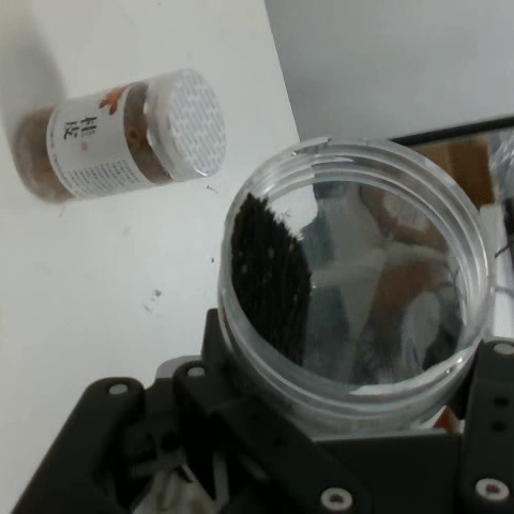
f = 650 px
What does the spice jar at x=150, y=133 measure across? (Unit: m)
Approximately 0.059 m.
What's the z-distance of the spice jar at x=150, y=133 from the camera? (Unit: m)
Approximately 0.361 m.
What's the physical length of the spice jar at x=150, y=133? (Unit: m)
Approximately 0.132 m.
